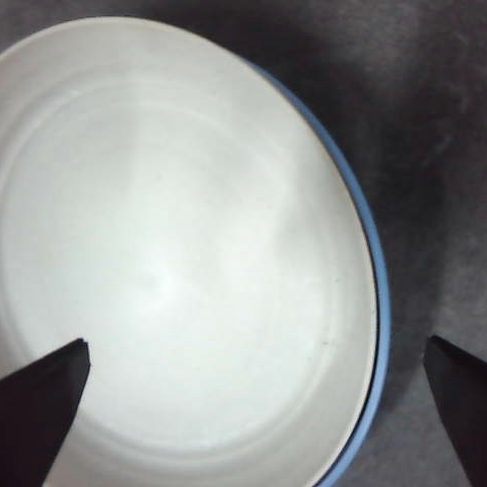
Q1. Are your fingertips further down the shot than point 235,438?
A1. No.

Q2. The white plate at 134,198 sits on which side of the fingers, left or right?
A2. Left.

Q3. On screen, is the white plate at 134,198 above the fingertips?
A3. Yes.

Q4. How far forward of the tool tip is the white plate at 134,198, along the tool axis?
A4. 10 centimetres.

